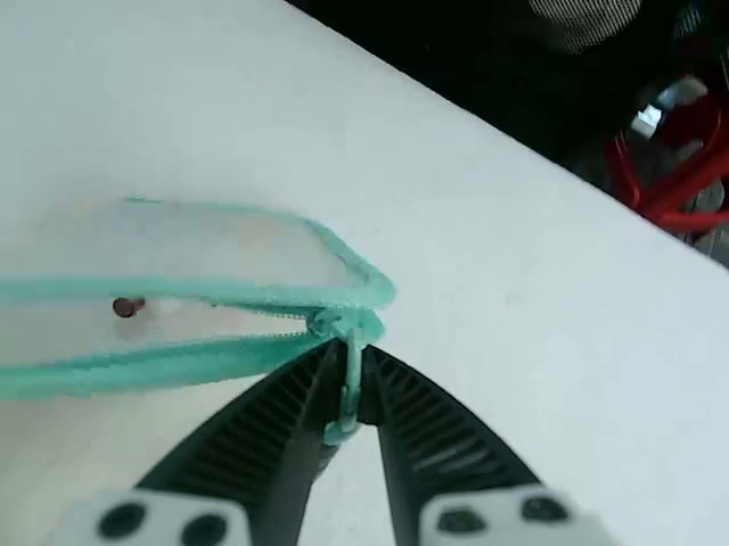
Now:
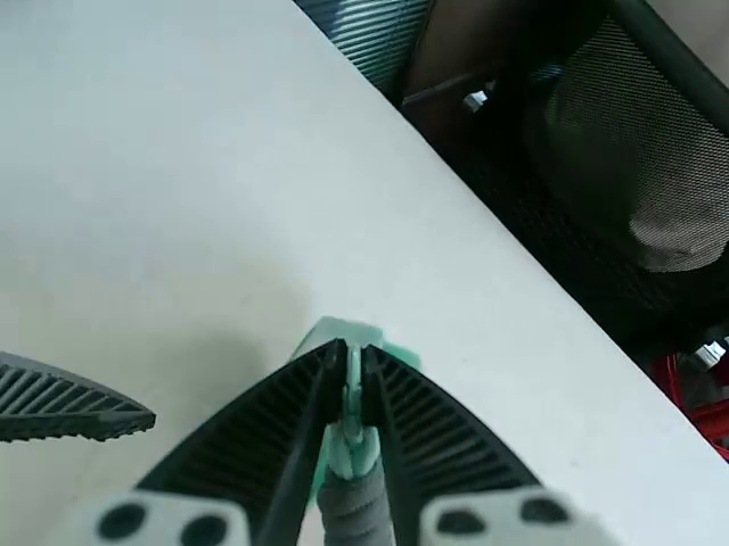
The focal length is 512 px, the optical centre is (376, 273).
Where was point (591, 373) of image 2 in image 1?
[513, 191]
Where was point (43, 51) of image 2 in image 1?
out of view
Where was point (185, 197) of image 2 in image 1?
out of view
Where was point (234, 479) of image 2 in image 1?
on the gripper
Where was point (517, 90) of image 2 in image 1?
out of view
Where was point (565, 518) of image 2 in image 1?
on the gripper
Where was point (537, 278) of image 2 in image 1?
[427, 102]
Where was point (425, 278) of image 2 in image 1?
[290, 147]
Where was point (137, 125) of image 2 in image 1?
out of view
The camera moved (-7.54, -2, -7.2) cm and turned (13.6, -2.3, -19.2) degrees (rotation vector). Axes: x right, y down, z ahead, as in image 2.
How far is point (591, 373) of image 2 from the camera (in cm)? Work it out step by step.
Same point in image 1: (513, 191)
Lens distortion: small
Corrected for the turn = (513, 191) rotated by (-13.6, 2.3, 19.2) degrees = (534, 365)
Shift in x = 534 - 591 = -57 px
Pixels from centre = 534 - 376 = 158 px
Depth = (focal length * move right - pixels from centre * move ahead) / shift = (512 * (-7.54) - 158 * (-7.2)) / (-57) = (-3860.48 - (-1137.6)) / (-57) = -2722.88 / (-57) = 47.8 cm
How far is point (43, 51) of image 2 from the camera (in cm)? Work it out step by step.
Same point in image 1: out of view, so can't triangulate
Depth by eye ≈ 45.0 cm
